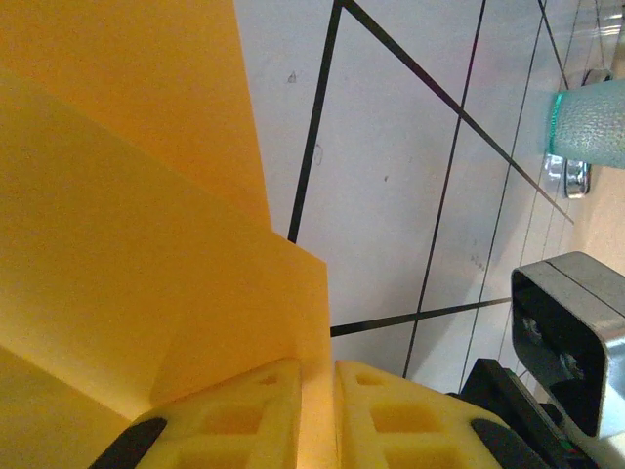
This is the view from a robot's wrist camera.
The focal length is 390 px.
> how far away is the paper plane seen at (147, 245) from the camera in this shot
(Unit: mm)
~65 mm
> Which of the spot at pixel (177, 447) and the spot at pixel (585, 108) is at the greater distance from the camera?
the spot at pixel (585, 108)
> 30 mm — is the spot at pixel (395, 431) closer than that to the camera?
nope
